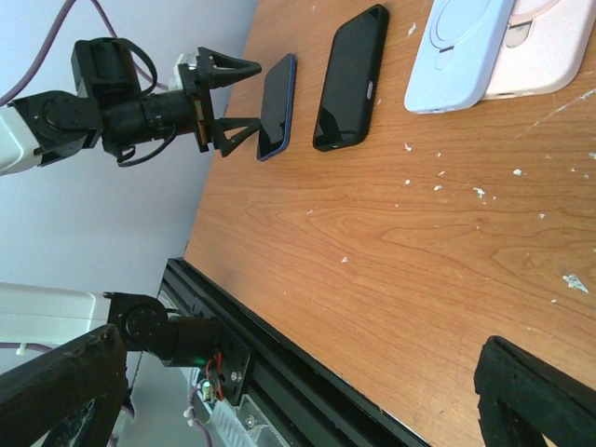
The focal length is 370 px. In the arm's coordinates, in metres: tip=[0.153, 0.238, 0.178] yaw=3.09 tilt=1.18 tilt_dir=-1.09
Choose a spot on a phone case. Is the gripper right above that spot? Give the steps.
Phone case: pixel (464, 32)
Where the gripper would land: (557, 366)
Error right in the image ≈ 0.009 m, ignoring height (the point only appears left of the landing spot because of the viewpoint)
Error up in the image ≈ 0.228 m
Image right, in the arm's axes = (cos(yaw), sin(yaw)) = (cos(3.09), sin(3.09)) = (-0.999, 0.052)
Image up, in the arm's axes = (-sin(yaw), cos(yaw)) = (-0.052, -0.999)
Move = error right × image right + error up × image up = 0.009 × (-0.999, 0.052) + 0.228 × (-0.052, -0.999) = (-0.021, -0.227) m
Goal = tip + move = (0.153, 0.238) + (-0.021, -0.227) = (0.132, 0.011) m
Distance to move = √((-0.021)² + (-0.227)²) = 0.228 m
Lined up (within 0.02 m)? 0.228 ≥ 0.02, so no
